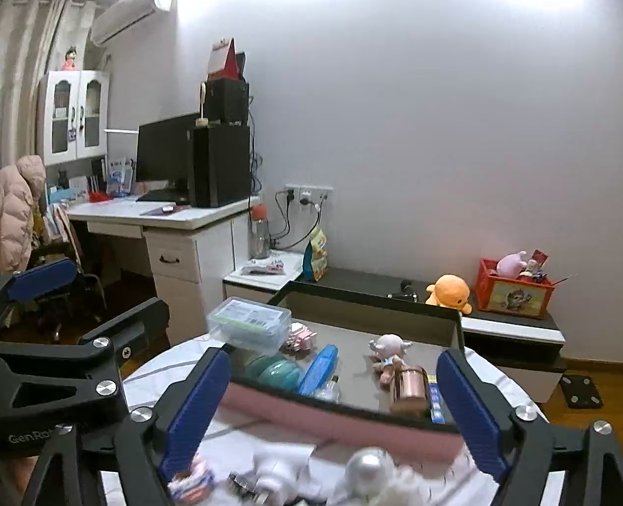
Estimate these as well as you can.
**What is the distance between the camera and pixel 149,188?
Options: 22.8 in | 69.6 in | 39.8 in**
69.6 in

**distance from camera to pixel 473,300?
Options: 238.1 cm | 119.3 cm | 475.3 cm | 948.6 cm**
119.3 cm

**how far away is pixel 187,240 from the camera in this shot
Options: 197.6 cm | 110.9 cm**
110.9 cm

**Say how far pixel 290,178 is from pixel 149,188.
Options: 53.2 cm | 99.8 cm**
99.8 cm

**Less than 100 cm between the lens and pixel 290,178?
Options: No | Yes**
No

